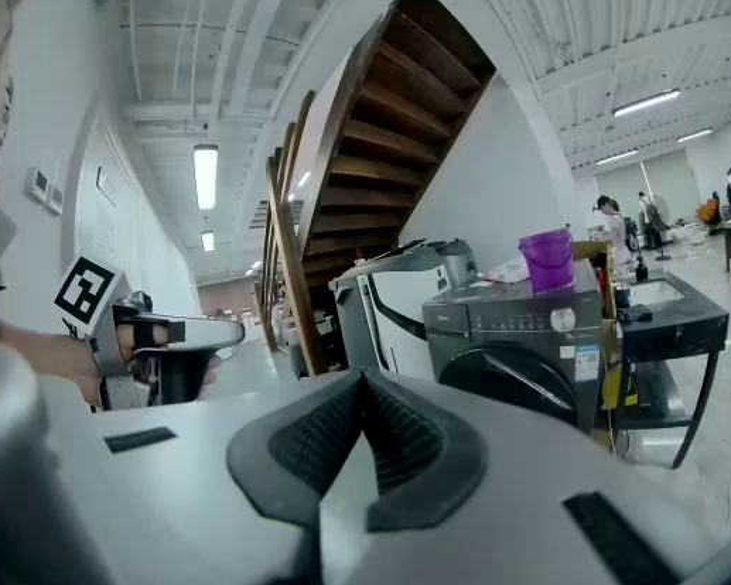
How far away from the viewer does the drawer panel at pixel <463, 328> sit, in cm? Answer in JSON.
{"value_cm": 69.6}
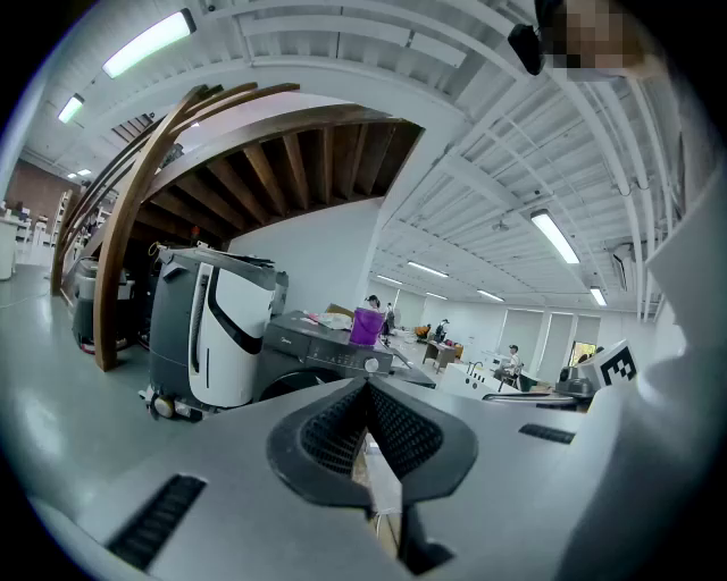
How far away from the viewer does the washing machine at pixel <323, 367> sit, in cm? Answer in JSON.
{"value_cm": 69.6}
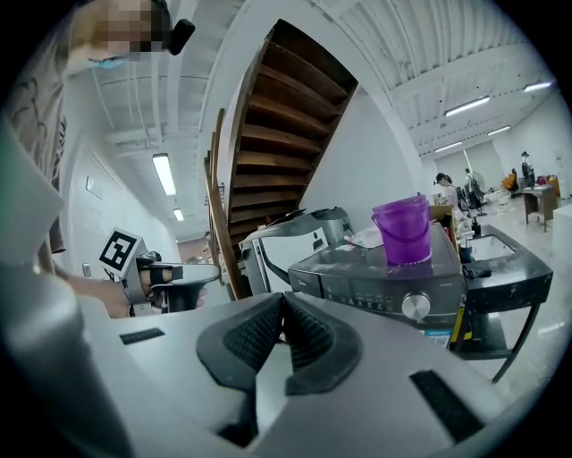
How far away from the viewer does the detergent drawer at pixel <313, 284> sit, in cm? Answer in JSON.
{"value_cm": 46.3}
